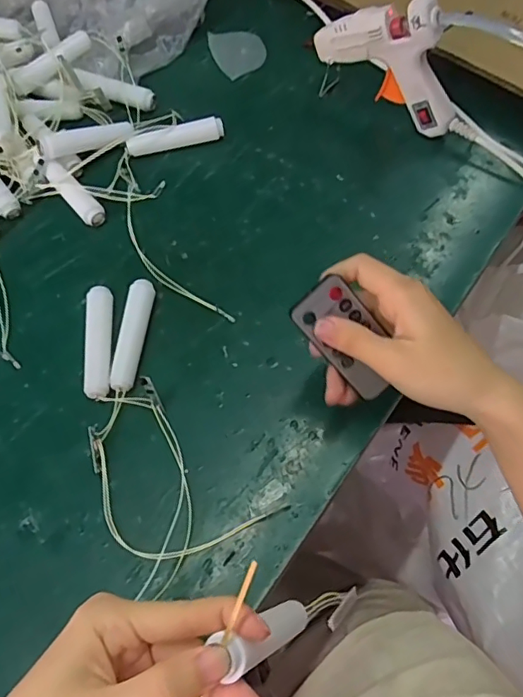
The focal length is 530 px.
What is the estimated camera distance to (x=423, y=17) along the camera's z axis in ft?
1.395

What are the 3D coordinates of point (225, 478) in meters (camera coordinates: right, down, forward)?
(-0.024, 0.089, 0.358)

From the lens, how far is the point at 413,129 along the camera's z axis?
1.651ft

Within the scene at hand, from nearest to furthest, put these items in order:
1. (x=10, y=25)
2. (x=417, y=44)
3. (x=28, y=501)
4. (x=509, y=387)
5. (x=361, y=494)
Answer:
(x=509, y=387) → (x=28, y=501) → (x=417, y=44) → (x=10, y=25) → (x=361, y=494)

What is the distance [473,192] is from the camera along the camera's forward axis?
1.544ft

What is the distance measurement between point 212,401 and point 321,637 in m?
0.312

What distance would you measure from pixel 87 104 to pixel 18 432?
1.099 feet

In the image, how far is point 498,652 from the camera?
54.6cm

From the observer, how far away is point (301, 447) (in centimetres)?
36.3

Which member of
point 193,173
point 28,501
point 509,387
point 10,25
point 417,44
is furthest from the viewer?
point 10,25

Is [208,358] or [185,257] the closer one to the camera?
[208,358]

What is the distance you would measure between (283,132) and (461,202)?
0.594 ft

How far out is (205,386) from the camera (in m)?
0.391

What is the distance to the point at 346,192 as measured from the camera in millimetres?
477

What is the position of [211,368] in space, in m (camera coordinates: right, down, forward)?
(-0.038, 0.015, 0.398)

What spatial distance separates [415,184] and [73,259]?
1.006ft

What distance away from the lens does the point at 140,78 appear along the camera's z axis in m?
0.561

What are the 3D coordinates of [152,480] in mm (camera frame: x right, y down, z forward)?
(-75, 90, 360)

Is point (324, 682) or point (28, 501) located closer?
point (28, 501)

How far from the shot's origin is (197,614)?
0.745ft

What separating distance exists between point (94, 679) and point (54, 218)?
1.254ft

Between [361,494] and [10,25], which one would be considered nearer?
[10,25]

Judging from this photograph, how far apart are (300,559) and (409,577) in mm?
254
